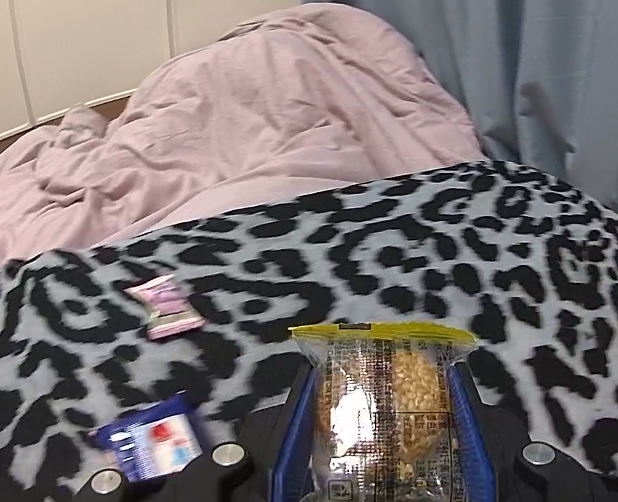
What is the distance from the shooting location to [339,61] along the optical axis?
844mm

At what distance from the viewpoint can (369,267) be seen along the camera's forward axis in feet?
0.883

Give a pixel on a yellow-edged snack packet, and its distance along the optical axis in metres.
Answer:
(386, 431), 0.097 metres

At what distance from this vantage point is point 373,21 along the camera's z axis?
3.096 ft

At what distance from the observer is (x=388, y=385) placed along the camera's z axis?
105mm

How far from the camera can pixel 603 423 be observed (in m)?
0.171

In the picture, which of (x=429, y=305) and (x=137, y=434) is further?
(x=429, y=305)

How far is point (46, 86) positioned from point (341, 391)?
1.232 meters

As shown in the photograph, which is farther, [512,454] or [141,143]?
[141,143]

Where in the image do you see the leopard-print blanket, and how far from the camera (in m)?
(591,295), 0.240 m

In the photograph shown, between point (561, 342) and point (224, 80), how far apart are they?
0.731m

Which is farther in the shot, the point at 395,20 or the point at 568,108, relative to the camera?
the point at 395,20

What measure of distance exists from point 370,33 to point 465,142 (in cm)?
41.6

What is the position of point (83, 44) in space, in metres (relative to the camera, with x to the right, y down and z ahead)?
(-0.636, -0.551, 0.924)

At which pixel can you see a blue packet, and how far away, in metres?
(151,442), 0.160 metres

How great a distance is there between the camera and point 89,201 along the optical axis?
0.575 m

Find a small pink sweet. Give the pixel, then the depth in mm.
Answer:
[164,304], 227 mm

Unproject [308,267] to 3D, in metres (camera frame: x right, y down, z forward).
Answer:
(-0.001, 0.010, 0.270)

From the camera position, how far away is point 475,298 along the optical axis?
24.6cm

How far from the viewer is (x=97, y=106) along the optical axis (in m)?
1.036

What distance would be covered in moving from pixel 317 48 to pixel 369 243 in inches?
28.13
